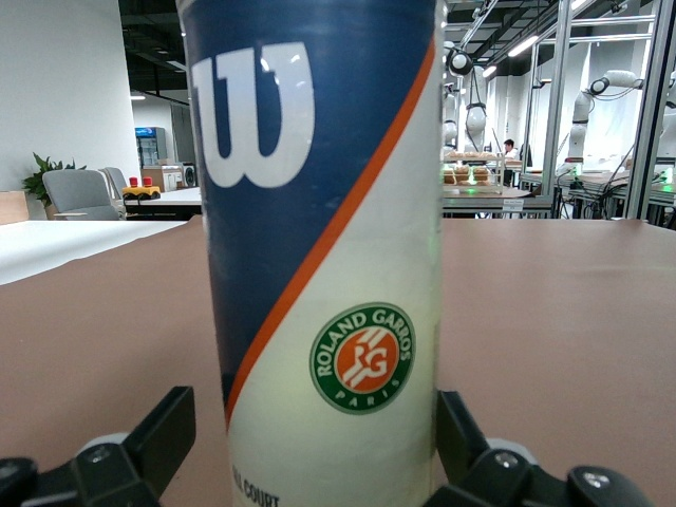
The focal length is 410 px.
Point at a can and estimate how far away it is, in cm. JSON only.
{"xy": [315, 94], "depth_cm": 9.3}
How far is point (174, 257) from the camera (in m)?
0.734
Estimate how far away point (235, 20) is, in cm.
9.1
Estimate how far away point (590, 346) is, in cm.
36.6
